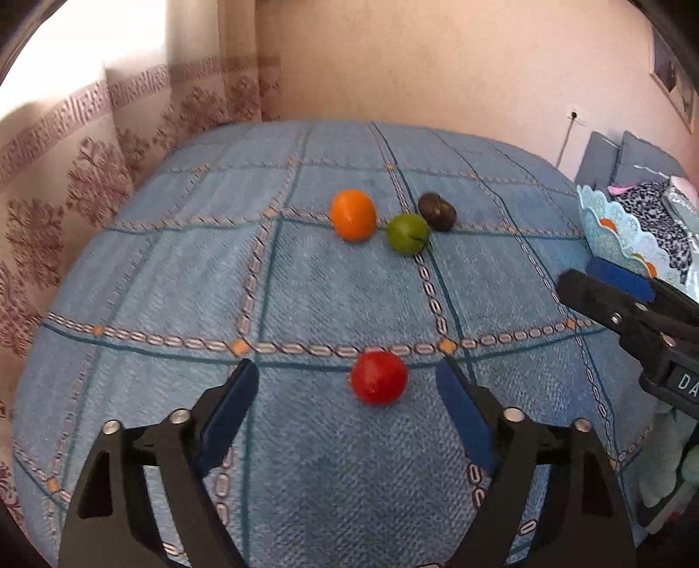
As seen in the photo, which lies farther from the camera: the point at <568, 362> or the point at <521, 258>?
point at <521, 258>
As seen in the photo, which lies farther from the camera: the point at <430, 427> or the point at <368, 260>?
point at <368, 260>
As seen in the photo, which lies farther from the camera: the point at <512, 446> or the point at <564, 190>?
point at <564, 190>
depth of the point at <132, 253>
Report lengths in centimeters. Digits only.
19.4
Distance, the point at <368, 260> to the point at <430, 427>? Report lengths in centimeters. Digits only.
12.9
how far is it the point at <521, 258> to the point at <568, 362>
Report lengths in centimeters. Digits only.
11.4
